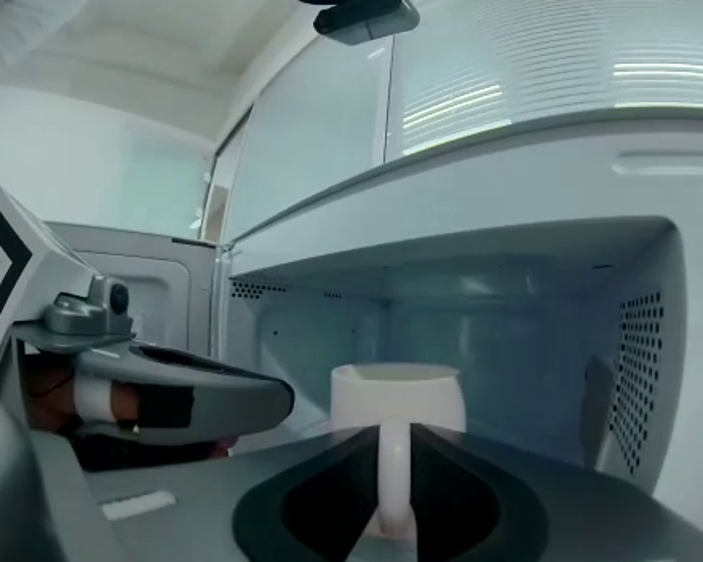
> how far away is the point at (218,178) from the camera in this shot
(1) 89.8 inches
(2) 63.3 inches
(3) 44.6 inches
(1) 89.8 inches
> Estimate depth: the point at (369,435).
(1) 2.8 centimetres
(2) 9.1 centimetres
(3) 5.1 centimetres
(2) 9.1 centimetres
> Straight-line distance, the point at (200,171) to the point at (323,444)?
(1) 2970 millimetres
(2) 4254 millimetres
(1) 2970 millimetres
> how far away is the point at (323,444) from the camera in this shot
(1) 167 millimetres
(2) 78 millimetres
(2) 78 millimetres
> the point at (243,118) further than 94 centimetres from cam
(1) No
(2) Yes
(2) Yes
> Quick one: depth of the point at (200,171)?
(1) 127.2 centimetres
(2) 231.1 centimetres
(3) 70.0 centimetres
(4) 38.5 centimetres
(2) 231.1 centimetres
